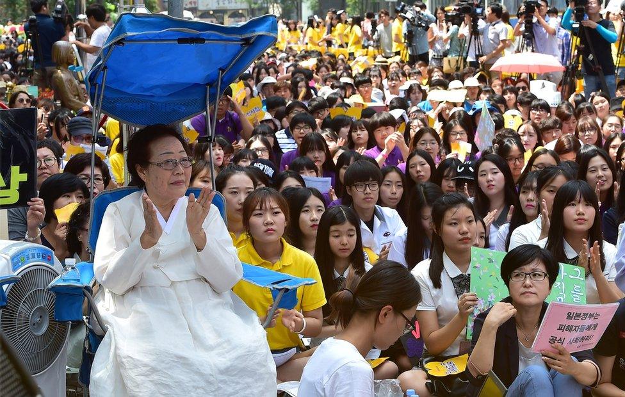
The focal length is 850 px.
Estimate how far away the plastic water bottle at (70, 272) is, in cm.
338.5
